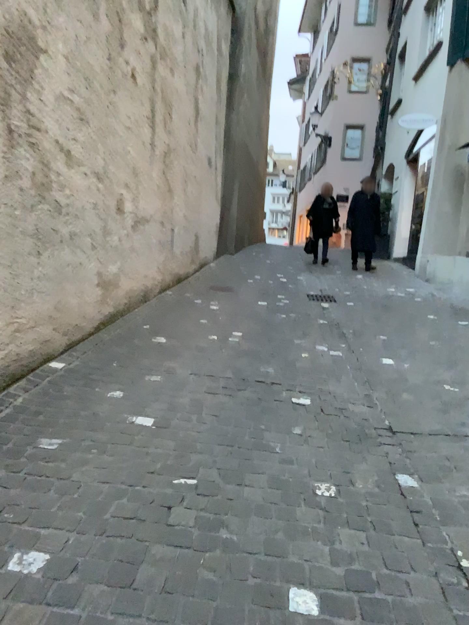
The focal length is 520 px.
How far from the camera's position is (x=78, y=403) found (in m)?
2.89

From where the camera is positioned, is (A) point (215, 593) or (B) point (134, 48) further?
(B) point (134, 48)

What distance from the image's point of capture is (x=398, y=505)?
2207 millimetres

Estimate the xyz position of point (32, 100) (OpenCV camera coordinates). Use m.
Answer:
(-1.13, -1.15, 2.92)

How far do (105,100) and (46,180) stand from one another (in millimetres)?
1200

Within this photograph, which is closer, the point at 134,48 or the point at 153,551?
the point at 153,551

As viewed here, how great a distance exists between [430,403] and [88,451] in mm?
2200

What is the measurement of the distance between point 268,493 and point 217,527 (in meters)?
0.33

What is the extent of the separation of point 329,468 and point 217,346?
184 centimetres

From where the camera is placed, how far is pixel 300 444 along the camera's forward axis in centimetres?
267

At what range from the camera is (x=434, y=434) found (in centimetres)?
293

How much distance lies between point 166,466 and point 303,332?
2796mm

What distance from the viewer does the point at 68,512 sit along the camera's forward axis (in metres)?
1.92

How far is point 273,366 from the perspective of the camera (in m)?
3.84

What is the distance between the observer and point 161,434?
2.62m

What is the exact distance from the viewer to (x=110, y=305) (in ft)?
14.4

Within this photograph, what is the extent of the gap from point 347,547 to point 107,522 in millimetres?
878

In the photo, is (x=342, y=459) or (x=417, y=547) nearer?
(x=417, y=547)

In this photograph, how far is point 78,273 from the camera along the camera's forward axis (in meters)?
3.70

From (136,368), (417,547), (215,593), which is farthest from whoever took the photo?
(136,368)

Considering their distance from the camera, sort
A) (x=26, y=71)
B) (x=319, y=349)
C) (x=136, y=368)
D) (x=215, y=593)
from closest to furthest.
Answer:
(x=215, y=593) < (x=26, y=71) < (x=136, y=368) < (x=319, y=349)

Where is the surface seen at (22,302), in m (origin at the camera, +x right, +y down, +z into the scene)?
(-1.21, -0.02, 2.97)

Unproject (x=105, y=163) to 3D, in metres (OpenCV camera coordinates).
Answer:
(-1.00, -1.10, 4.03)
